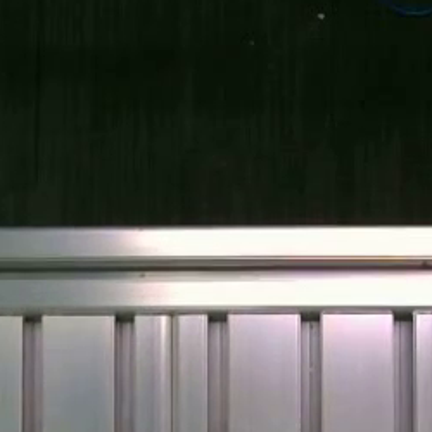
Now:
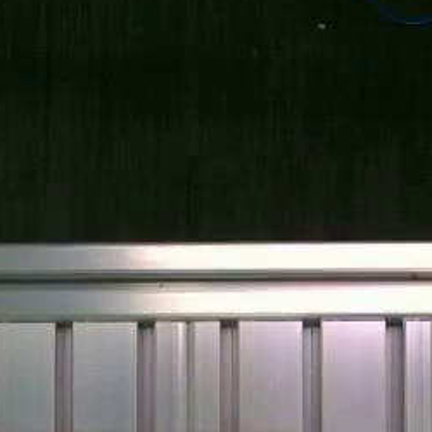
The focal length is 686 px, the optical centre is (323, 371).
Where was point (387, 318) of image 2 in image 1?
[396, 311]
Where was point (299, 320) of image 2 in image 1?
[297, 313]
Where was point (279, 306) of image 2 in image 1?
[273, 298]
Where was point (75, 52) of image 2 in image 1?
[66, 43]
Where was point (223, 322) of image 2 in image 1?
[211, 315]
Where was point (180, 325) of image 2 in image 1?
[163, 319]
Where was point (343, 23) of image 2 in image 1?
[342, 12]
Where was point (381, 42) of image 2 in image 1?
[382, 32]
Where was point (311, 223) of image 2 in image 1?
[310, 219]
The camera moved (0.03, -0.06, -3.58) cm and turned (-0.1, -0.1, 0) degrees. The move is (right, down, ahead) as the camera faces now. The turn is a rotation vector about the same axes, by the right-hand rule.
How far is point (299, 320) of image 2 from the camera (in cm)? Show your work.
Match in image 1: (297, 313)
Lens distortion: small
Without the rotation = (297, 313) rotated by (0.1, 0.1, 0) degrees = (298, 312)
Disparity in y = 312 - 320 = -8 px, too small to triangulate
Estimated depth ≈ 32.9 cm
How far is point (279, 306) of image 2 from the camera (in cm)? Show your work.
Match in image 1: (273, 298)
Lens distortion: small
Without the rotation = (273, 298) rotated by (0.1, 0.1, 0) degrees = (274, 297)
Disparity in y = 297 - 306 = -9 px, too small to triangulate
Estimated depth ≈ 32.8 cm
